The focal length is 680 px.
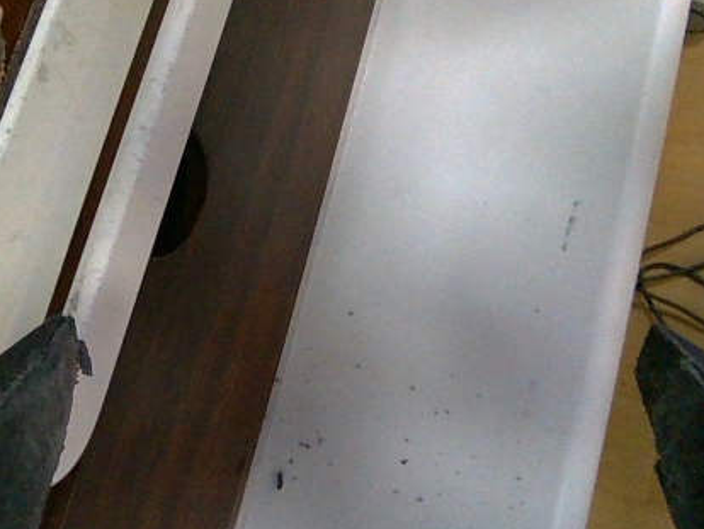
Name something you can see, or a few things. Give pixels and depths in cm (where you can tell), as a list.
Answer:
- black cable (692, 267)
- handle (63, 140): 14.4 cm

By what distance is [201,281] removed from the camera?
0.218 m

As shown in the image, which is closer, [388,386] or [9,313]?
[9,313]

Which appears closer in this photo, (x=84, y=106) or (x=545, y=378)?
(x=84, y=106)

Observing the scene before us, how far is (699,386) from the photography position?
90 mm

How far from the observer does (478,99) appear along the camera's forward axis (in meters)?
0.291

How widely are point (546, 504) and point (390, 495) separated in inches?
2.22

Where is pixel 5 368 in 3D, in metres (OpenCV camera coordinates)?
(-0.043, 0.013, 0.082)

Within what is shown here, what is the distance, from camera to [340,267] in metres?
0.293

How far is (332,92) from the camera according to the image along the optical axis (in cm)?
28.3

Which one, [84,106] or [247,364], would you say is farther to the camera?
[247,364]

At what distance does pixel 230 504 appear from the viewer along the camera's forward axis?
10.64 inches

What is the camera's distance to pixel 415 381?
27.4 centimetres

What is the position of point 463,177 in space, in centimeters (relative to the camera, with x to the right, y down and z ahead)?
(4.6, -3.6, 28.6)

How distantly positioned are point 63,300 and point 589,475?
0.191 metres

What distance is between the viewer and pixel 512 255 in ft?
0.894

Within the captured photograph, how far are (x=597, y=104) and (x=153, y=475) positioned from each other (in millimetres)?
215

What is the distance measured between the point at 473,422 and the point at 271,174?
4.71 inches
